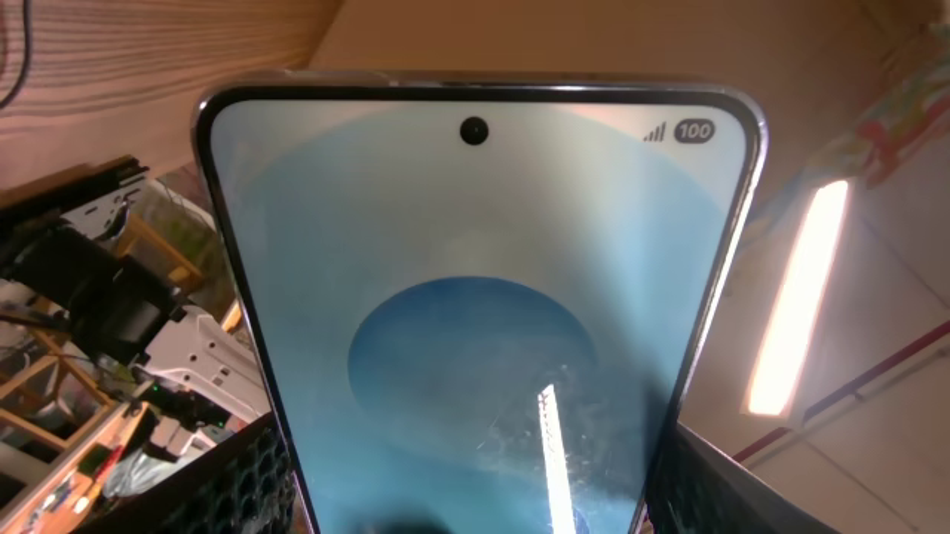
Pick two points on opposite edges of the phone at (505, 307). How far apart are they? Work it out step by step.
True size ≈ 7.4 cm
Opposite edges: (244, 307), (713, 307)
Apparent size = 713 − 244 = 469 px
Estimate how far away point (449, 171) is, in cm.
6.5
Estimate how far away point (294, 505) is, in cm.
9.9
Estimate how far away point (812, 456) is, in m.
1.980
